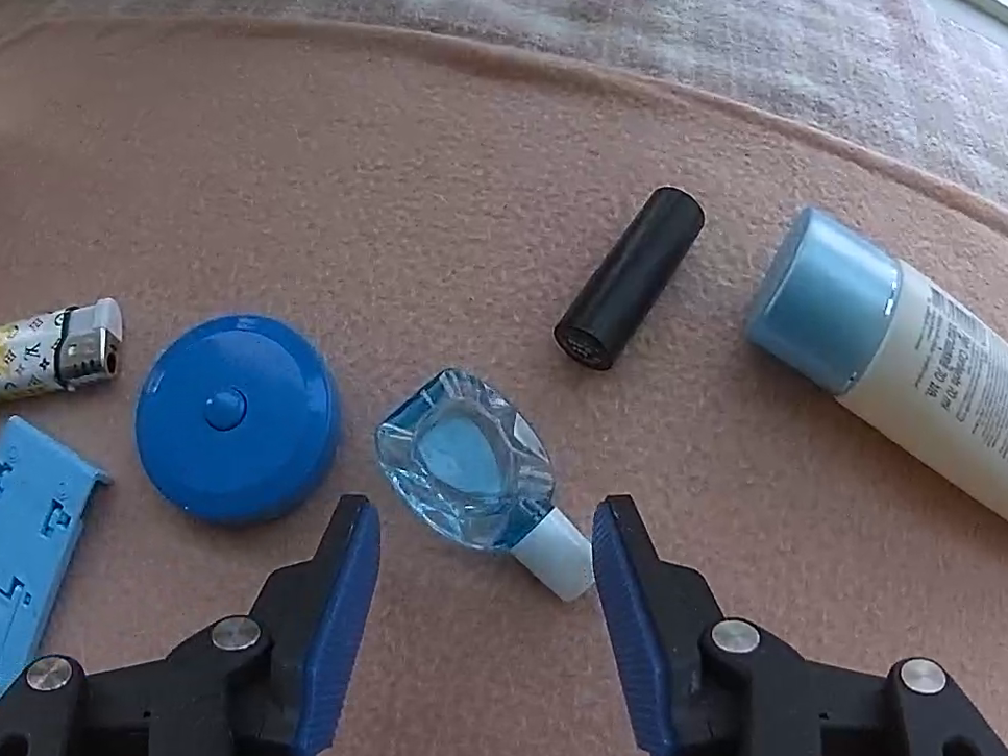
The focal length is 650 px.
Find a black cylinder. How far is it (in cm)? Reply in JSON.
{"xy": [657, 240], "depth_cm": 15.7}
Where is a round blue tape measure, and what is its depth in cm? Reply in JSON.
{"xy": [240, 410], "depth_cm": 13.8}
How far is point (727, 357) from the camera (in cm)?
16.0
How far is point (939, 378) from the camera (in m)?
0.128
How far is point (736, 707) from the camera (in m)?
0.066
